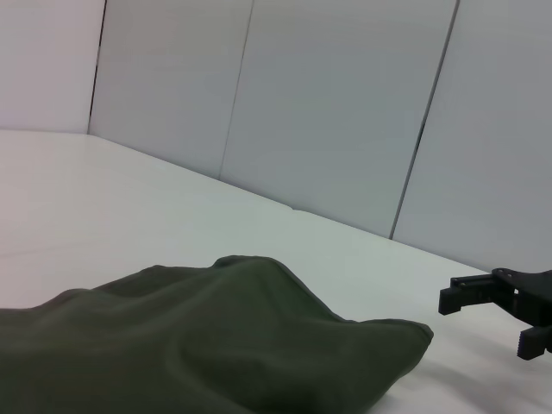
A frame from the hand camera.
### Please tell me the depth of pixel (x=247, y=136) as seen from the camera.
Approx. 104.5cm.

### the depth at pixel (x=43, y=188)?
Approx. 74.3cm.

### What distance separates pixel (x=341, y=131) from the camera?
Approx. 94.2cm.

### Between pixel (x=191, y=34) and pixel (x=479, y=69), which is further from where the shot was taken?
Pixel (x=191, y=34).

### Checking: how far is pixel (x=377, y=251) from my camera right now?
Approx. 81.5cm.

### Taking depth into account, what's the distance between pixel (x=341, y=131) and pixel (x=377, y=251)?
Approx. 24.4cm.

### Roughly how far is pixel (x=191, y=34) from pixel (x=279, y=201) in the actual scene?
Approx. 39.4cm.

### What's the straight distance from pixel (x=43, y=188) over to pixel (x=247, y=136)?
Approx. 42.4cm.

